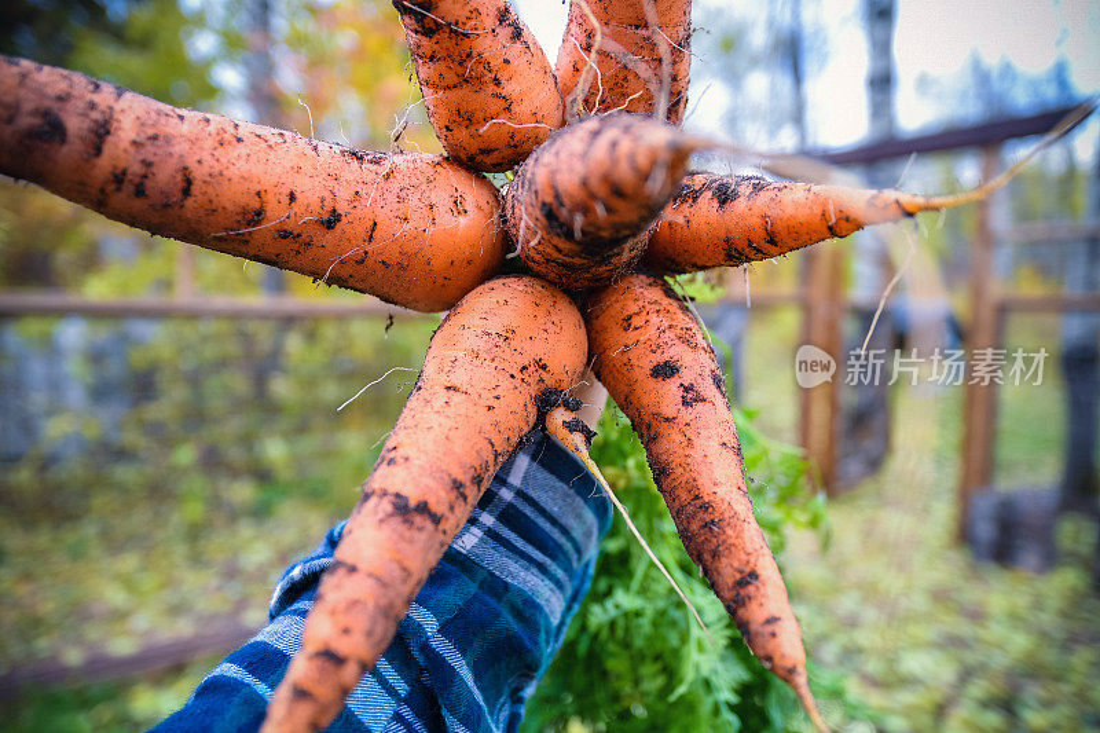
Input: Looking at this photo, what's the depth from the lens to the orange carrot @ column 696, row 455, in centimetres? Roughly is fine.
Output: Depth: 20 centimetres.
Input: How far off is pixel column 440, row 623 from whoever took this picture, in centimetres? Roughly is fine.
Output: Depth: 19 centimetres.
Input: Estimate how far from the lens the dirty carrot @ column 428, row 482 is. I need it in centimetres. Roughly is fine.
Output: Around 18 centimetres.
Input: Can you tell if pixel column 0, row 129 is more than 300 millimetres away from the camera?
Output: No
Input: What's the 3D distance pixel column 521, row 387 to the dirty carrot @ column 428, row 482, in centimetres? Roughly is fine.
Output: Around 4 centimetres.
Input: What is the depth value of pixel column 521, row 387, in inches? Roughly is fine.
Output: Looks like 8 inches.
